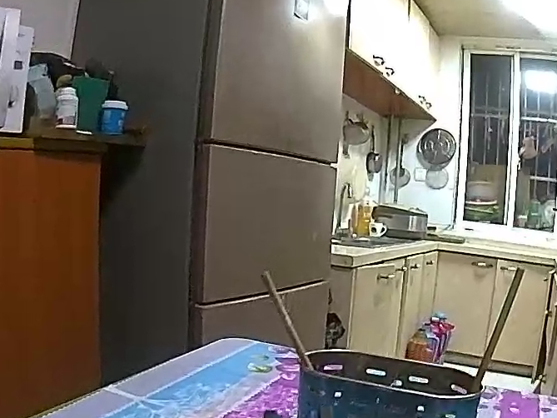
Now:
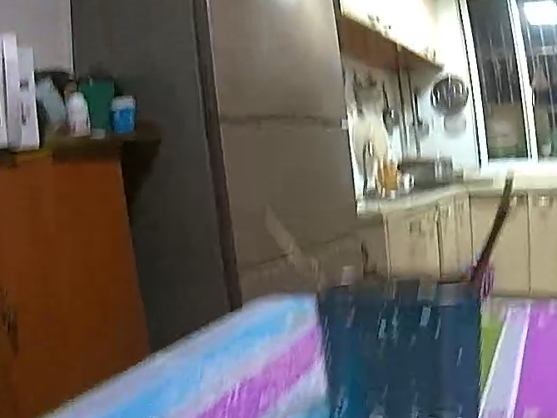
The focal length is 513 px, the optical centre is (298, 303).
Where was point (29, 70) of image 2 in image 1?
[26, 51]
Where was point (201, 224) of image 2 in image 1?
[172, 244]
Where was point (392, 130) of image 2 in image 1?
[373, 173]
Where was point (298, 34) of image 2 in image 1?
[305, 65]
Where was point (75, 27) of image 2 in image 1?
[81, 14]
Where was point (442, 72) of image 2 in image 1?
[433, 123]
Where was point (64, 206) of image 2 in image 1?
[35, 201]
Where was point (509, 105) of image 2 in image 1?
[493, 167]
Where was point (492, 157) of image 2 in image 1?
[467, 217]
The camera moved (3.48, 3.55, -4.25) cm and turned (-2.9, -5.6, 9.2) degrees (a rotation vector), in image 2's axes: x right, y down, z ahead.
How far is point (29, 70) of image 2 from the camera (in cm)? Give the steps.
Match in image 1: (26, 51)
Lens distortion: too large to triangulate
Estimated depth ≈ 93.4 cm
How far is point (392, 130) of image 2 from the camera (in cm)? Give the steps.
Match in image 1: (373, 173)
Lens distortion: too large to triangulate
Estimated depth ≈ 334.2 cm
